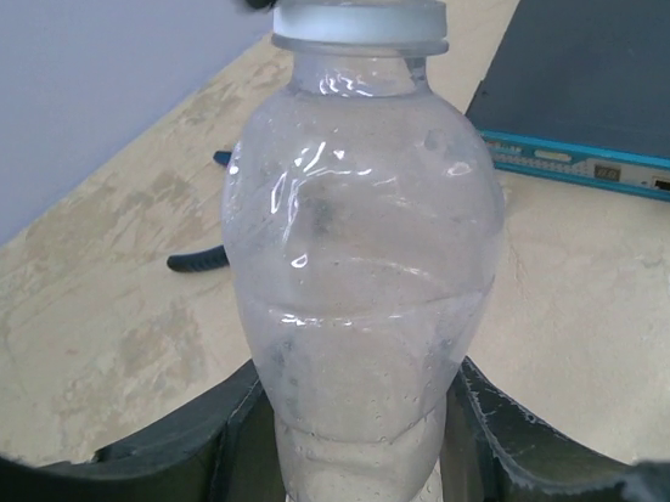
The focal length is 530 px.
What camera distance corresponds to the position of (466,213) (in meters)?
0.091

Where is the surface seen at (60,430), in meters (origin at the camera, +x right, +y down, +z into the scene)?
(-0.221, 0.146, 0.448)

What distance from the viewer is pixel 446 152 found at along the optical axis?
0.294ft

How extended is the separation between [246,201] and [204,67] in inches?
20.76

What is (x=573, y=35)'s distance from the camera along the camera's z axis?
35.4 cm

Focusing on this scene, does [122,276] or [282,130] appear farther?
[122,276]

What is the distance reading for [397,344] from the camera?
91 millimetres

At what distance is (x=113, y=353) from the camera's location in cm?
46.1

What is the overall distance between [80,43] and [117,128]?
9.1 centimetres

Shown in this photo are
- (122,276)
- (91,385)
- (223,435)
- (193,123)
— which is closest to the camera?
(223,435)

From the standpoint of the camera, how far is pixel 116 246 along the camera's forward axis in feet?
1.711

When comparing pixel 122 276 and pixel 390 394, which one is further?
pixel 122 276

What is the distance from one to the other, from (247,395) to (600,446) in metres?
0.254

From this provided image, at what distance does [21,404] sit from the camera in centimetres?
48.0

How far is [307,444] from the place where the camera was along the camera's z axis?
10.1 cm

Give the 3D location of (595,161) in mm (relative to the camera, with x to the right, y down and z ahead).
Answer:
(165, -57, 317)

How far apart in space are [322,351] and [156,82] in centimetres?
54.0
